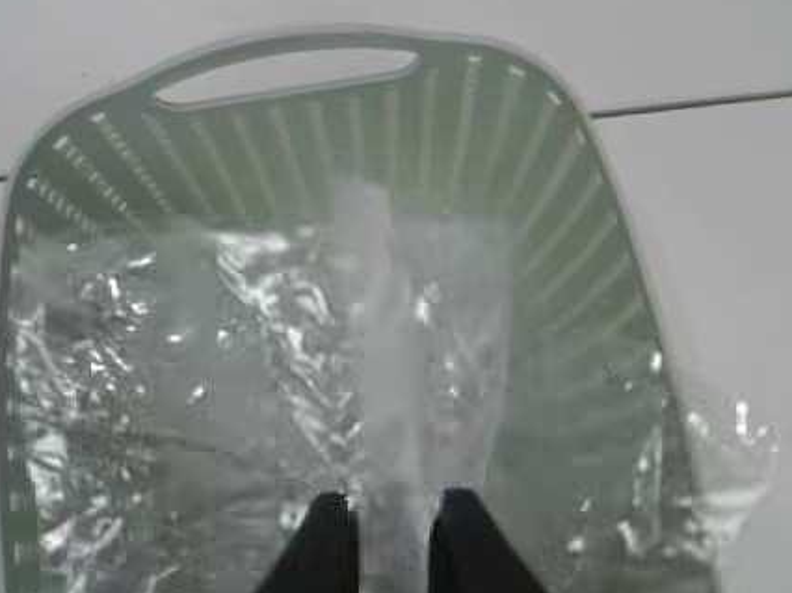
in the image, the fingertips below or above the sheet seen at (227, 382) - below
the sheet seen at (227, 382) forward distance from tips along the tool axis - 144 mm
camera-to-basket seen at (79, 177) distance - 243 mm
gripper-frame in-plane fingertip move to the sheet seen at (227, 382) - left: 46 mm; down: 55 mm
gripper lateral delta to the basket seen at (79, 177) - left: 79 mm
